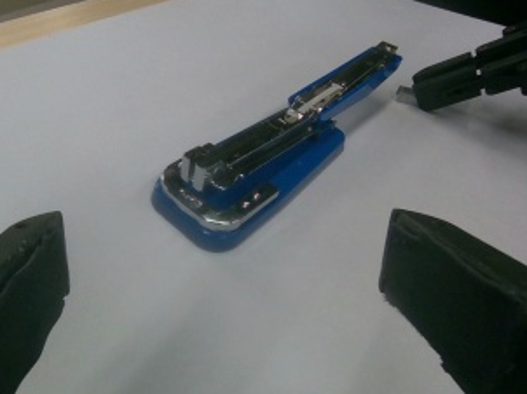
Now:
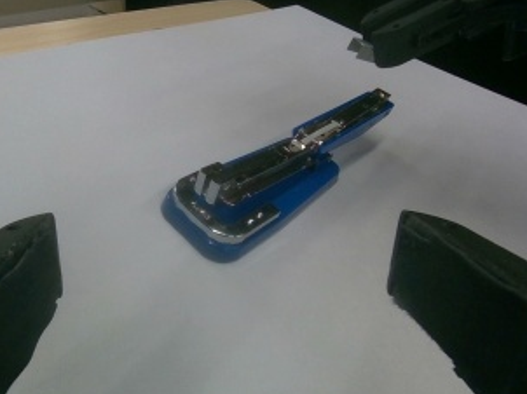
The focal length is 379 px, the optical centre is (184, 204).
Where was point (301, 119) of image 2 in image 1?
[298, 85]
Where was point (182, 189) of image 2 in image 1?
[169, 176]
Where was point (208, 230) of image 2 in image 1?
[200, 219]
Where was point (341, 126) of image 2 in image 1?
[342, 88]
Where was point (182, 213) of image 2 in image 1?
[172, 202]
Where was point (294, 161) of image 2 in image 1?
[291, 133]
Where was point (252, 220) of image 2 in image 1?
[247, 203]
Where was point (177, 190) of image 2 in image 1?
[164, 179]
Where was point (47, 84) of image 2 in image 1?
[29, 80]
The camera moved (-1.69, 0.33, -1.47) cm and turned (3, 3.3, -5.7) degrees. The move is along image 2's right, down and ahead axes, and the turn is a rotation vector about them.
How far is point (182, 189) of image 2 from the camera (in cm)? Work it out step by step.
Match in image 1: (169, 176)
Lens distortion: small
Without the rotation = (169, 176) rotated by (-3, -3.3, 5.7) degrees = (149, 193)
Shift in x = 149 - 182 = -33 px
Pixels from centre = 149 - 184 = -35 px
Depth = (focal length * move right - pixels from centre * move ahead) / shift = (379 * (-1.69) - (-35) * (-1.47)) / (-33) = (-640.51 - 51.45) / (-33) = -691.96 / (-33) = 21.0 cm
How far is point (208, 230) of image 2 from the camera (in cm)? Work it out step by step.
Match in image 1: (200, 219)
Lens distortion: small
Without the rotation = (200, 219) rotated by (-3, -3.3, 5.7) degrees = (176, 239)
Shift in x = 176 - 208 = -32 px
Pixels from centre = 176 - 184 = -8 px
Depth = (focal length * move right - pixels from centre * move ahead) / shift = (379 * (-1.69) - (-8) * (-1.47)) / (-32) = (-640.51 - 11.76) / (-32) = -652.27 / (-32) = 20.4 cm
